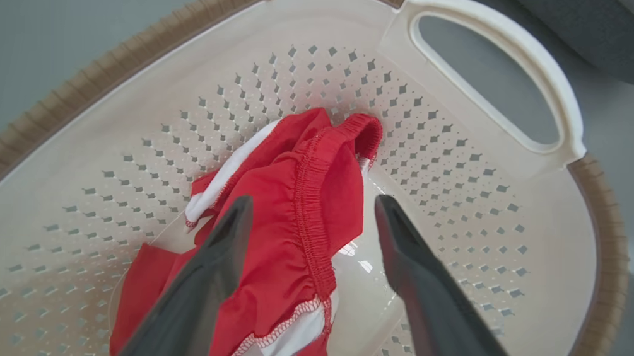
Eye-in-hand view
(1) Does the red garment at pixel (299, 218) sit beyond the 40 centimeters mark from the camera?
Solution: Nope
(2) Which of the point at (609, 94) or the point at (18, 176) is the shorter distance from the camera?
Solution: point at (18, 176)
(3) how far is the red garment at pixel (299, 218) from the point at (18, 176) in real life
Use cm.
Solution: 13.3
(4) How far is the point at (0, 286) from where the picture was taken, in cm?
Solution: 14.1
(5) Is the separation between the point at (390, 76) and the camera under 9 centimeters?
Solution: Nope
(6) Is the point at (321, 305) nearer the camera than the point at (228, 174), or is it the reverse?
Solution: point at (321, 305)
